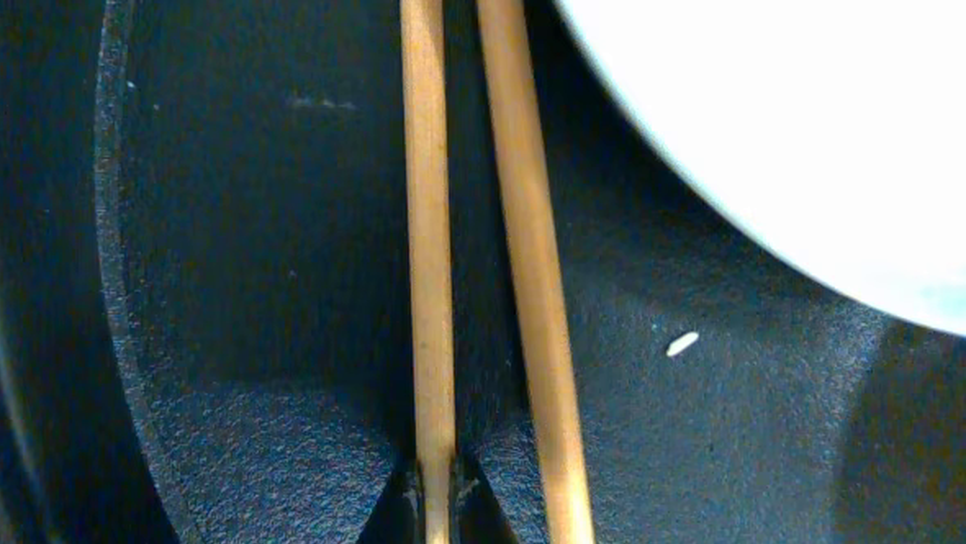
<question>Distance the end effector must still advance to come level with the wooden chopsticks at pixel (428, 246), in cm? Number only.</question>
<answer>2</answer>
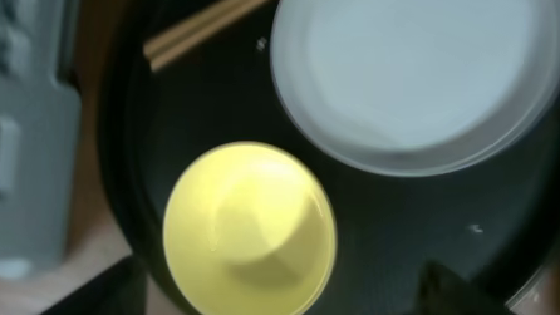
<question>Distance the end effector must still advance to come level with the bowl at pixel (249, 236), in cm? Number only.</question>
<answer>17</answer>
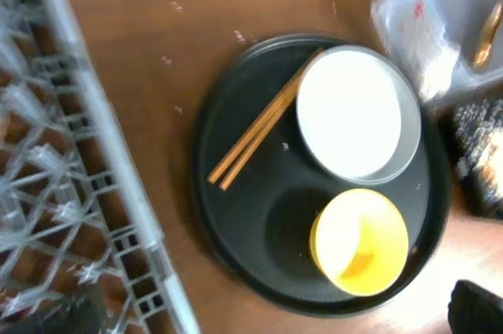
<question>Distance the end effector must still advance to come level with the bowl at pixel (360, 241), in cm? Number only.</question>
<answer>31</answer>
